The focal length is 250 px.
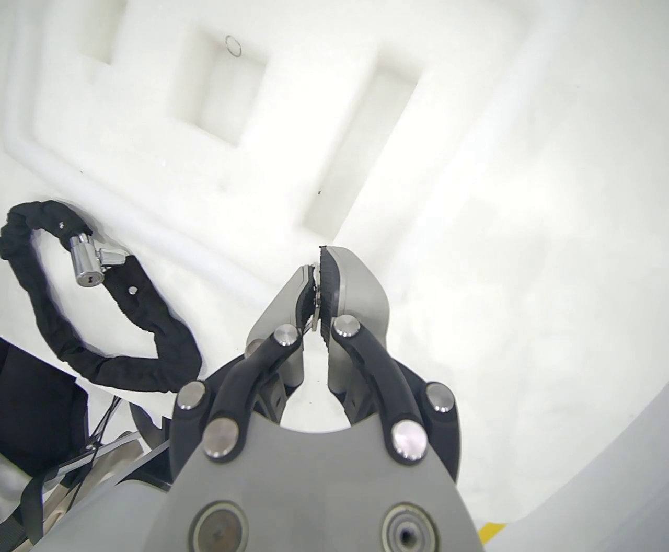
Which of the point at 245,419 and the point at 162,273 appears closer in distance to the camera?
the point at 245,419

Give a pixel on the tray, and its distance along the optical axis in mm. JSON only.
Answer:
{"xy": [157, 130], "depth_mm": 156}

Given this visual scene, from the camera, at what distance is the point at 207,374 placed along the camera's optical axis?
26.8 cm

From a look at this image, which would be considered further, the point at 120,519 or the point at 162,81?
the point at 120,519

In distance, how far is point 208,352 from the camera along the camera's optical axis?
25.7 cm

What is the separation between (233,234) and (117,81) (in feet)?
0.401

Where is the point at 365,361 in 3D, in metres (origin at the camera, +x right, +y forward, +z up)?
(0.012, 0.076, -0.029)

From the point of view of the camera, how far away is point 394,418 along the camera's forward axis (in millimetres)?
60

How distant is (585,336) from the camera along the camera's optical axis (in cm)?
19.0

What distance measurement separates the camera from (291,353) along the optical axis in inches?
3.26

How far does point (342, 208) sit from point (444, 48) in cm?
9.9

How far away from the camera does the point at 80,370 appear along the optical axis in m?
0.260

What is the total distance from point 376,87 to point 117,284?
0.257 m

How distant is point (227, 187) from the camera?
6.35 inches

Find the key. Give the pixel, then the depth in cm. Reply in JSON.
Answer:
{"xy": [316, 314], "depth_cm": 12.2}

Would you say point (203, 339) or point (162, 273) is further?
point (203, 339)

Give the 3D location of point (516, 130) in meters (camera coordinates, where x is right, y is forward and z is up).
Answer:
(0.126, 0.153, 0.090)

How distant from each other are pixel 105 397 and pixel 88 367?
62.8cm

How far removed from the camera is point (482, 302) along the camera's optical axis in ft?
0.643
